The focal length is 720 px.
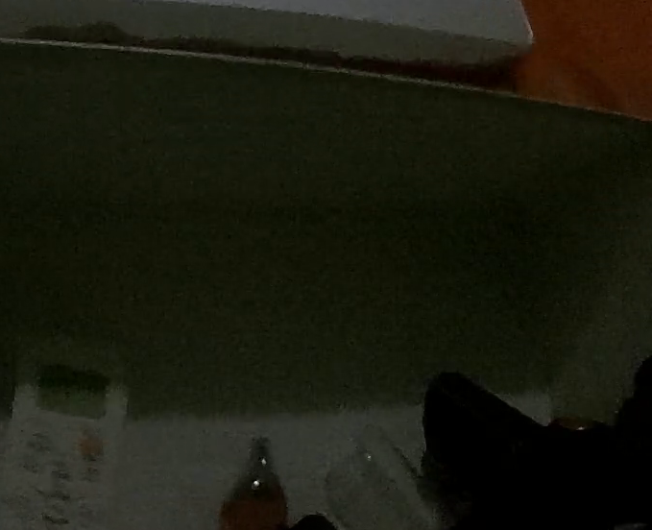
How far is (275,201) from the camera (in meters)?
0.317

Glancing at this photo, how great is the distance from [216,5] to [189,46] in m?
0.025

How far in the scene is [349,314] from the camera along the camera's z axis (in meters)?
0.334

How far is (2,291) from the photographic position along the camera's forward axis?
10.86 inches

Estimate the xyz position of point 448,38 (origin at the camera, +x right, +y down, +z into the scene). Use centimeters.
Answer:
(6.8, -11.9, 37.2)

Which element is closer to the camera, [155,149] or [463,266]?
[155,149]

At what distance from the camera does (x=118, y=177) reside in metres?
0.271

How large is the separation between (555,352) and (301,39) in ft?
0.667

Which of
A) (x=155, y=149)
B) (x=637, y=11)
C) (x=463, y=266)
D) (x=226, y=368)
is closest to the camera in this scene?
(x=155, y=149)

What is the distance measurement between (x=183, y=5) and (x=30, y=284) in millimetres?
146

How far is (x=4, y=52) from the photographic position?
18.5 centimetres

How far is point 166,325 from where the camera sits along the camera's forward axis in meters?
0.299

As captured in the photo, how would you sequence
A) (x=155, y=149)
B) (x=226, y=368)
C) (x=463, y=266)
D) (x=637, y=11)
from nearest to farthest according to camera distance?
(x=155, y=149)
(x=226, y=368)
(x=463, y=266)
(x=637, y=11)

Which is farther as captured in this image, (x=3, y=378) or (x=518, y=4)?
(x=518, y=4)

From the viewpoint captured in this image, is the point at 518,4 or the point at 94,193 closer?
the point at 94,193

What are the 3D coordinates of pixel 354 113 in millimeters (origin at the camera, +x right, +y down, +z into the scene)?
(11, -53, 252)

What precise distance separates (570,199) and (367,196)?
0.356 ft

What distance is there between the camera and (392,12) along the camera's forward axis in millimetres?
358

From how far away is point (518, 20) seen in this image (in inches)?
15.56

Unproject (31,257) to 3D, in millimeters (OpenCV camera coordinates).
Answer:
(-122, -2, 284)

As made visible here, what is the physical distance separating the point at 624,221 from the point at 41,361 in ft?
0.874

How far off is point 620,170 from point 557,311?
0.079 m

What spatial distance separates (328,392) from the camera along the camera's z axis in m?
0.320
